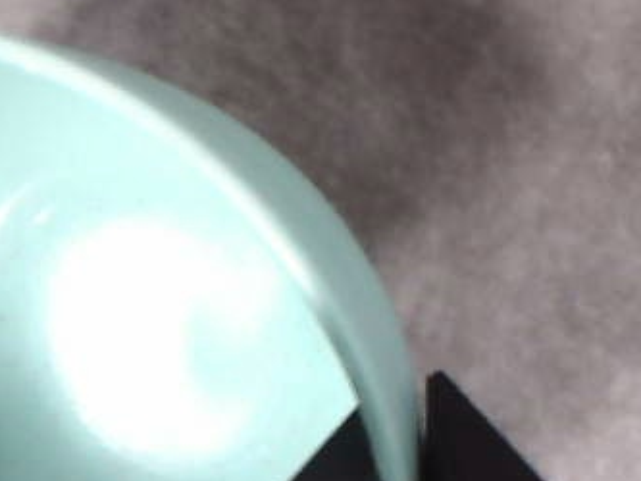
The estimated depth of the teal bowl at (12,374) from the camera is 163mm.
The scene depth at the point at (270,354) is 150mm.
In the depth comparison of the point at (416,314) and the point at (376,449), the closer one is the point at (376,449).
